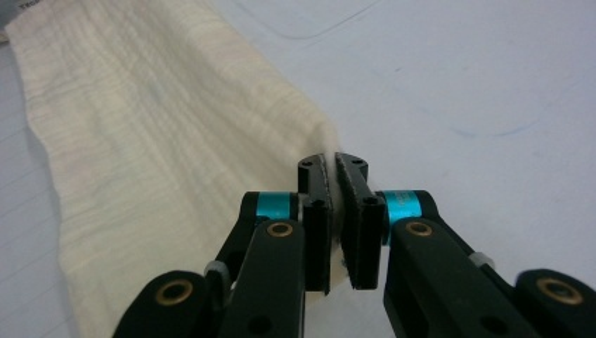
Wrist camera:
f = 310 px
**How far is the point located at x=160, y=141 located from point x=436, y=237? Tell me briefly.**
About 16.6 centimetres, straight-line.

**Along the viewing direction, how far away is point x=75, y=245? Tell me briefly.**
Maybe 15.2 centimetres.

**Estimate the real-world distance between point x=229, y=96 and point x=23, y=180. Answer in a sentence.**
I get 13.2 centimetres.

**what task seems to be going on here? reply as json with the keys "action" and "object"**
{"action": "gripping, maybe to move or fold it", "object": "cloth"}

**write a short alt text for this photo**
a black robot gripper with blue bands pinches the edge of a cream cloth on a pale surface.

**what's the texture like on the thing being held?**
crinkly, with soft wrinkles

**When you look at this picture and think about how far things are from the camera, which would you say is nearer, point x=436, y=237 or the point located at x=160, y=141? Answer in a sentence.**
Point x=436, y=237 sits closer.

